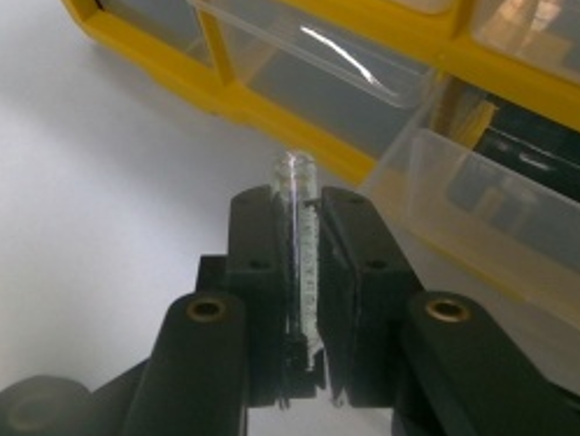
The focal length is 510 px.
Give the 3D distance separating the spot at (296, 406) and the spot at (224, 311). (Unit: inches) Approximately 6.8 inches.
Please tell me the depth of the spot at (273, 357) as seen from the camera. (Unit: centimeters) Approximately 7.9 centimeters.
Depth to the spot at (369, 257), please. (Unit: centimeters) Roughly 7.7 centimeters from the viewpoint.
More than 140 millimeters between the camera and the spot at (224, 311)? nope
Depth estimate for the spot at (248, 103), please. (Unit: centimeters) I'd say 27.3 centimeters.
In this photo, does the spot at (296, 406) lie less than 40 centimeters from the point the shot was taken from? yep
